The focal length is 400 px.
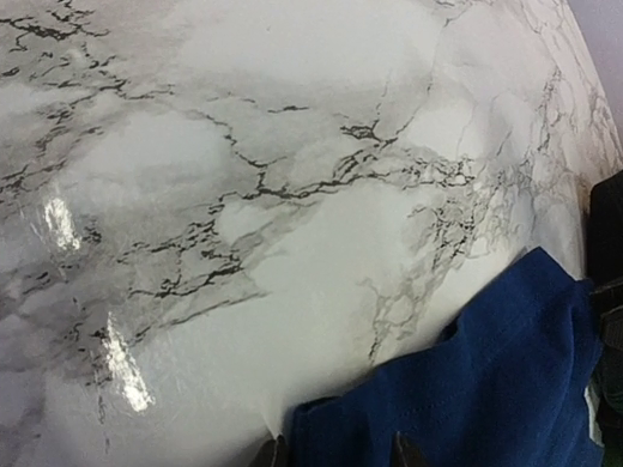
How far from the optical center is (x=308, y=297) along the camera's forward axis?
10.8 centimetres

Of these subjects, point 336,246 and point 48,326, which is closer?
point 48,326

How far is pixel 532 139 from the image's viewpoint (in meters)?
0.207

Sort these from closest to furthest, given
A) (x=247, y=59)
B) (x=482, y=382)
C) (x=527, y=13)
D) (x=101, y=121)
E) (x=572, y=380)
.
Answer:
(x=101, y=121), (x=247, y=59), (x=482, y=382), (x=572, y=380), (x=527, y=13)

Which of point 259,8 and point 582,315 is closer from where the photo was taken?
point 259,8

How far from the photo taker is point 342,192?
4.72 inches

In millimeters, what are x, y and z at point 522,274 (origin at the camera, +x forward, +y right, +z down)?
(164, 95, 18)

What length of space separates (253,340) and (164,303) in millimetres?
24

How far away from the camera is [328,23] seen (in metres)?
0.127

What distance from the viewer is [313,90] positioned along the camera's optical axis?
4.69 inches

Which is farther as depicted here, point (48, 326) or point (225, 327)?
point (225, 327)

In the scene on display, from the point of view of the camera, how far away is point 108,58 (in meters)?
0.085

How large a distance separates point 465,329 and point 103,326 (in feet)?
0.379

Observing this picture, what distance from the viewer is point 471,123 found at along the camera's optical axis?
0.168 meters

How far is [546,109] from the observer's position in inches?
9.09

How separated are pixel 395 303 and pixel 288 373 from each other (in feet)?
0.144

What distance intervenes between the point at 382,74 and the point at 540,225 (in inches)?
4.99

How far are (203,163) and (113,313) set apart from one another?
42 mm

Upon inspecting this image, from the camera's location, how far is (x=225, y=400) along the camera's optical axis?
9.1cm

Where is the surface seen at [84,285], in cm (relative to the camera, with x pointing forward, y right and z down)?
(7.7, -4.9, 1.1)

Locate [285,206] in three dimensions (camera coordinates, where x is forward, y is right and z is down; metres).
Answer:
(0.108, -0.007, -0.007)

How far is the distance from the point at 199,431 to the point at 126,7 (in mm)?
109

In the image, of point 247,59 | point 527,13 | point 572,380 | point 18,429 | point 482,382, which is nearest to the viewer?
point 18,429
